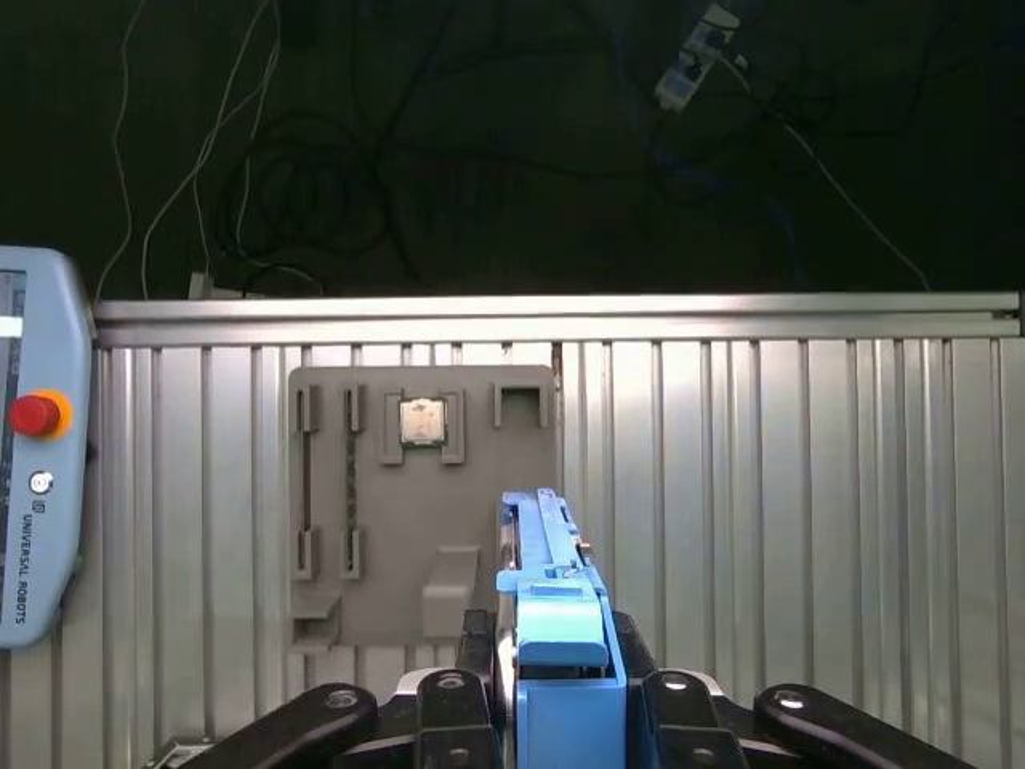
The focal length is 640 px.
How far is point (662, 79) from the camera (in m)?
1.354
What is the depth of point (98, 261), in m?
1.345
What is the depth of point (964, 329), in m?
0.514
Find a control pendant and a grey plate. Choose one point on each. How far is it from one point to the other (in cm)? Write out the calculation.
Control pendant: pixel (32, 481), depth ≈ 46.2 cm
Grey plate: pixel (417, 499), depth ≈ 49.4 cm
Offset in the image plane ≈ 28.0 cm
Depth offset = 49.4 − 46.2 = 3.2 cm
Straight-line distance = √(offset in the image plane² + depth offset²) = √(28.0² + 3.2²) = 28.2 cm
